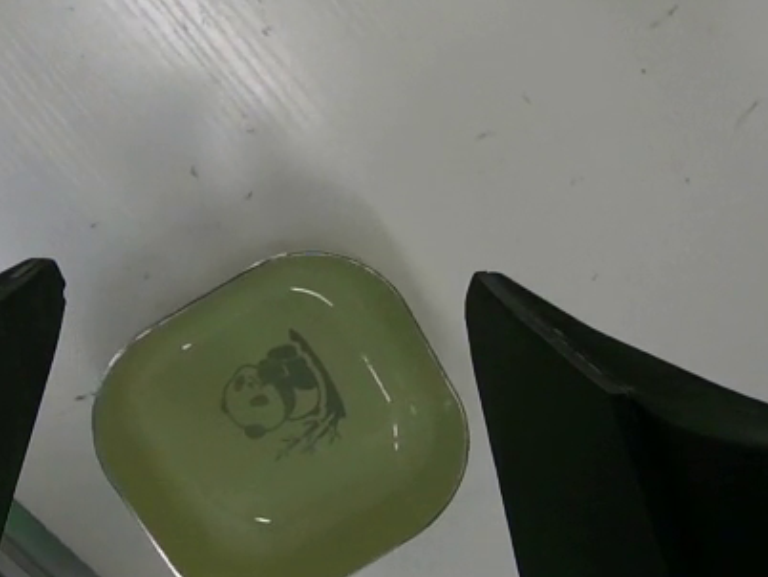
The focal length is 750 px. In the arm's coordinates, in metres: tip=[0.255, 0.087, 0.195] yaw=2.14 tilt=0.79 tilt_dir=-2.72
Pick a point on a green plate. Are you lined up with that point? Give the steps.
Green plate: at (310, 507)
Where the gripper would land if lowered vertically: (214, 194)
Gap right in the picture ≈ 0.045 m
Gap up in the picture ≈ -0.147 m
Picture right, in the arm's axes = (cos(yaw), sin(yaw)) = (cos(2.14), sin(2.14)) = (-0.539, 0.842)
Picture up, in the arm's axes = (-sin(yaw), cos(yaw)) = (-0.842, -0.539)
Move = gap right · picture right + gap up · picture up = 0.045 · (-0.539, 0.842) + (-0.147) · (-0.842, -0.539) = (0.100, 0.117) m
Target = tip + move = (0.255, 0.087) + (0.100, 0.117) = (0.355, 0.204) m
Length of the move = √(0.100² + 0.117²) = 0.154 m
Lined up (within 0.02 m)? 0.154 ≥ 0.02, so no
